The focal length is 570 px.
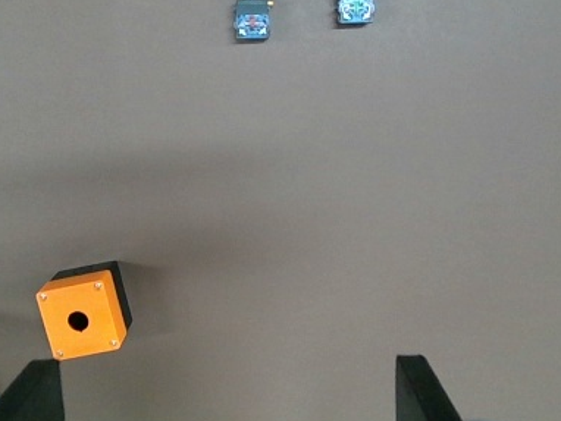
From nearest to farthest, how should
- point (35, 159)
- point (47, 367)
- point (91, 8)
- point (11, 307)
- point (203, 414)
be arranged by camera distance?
point (47, 367)
point (91, 8)
point (35, 159)
point (11, 307)
point (203, 414)

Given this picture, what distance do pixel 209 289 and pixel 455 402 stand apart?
0.33m

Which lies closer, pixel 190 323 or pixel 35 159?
pixel 35 159

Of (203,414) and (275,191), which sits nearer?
(275,191)

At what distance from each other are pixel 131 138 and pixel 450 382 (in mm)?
467

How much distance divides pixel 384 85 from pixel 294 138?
0.11m

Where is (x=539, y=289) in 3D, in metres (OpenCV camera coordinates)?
(0.298, 0.090, 0.670)

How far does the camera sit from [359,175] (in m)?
0.63

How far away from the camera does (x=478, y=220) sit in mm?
646

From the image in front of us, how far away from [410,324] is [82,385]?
39.1 centimetres

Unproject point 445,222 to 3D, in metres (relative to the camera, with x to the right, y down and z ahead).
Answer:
(0.185, 0.012, 0.645)

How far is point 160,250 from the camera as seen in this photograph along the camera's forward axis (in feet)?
2.11

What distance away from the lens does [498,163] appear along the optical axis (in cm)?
63.0

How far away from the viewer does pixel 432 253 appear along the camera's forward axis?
25.75 inches

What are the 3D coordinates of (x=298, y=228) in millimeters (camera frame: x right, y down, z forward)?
(20, 19, 642)

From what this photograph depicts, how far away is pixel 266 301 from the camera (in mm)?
663

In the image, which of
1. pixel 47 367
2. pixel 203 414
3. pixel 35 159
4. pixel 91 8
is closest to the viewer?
pixel 47 367

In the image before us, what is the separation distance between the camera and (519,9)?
1.929 feet

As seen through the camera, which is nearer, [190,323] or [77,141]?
[77,141]

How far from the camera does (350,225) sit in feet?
2.11

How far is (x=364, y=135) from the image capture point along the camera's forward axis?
0.62 meters

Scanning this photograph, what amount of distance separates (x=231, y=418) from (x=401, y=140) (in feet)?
1.27

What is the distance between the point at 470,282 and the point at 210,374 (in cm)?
32.0
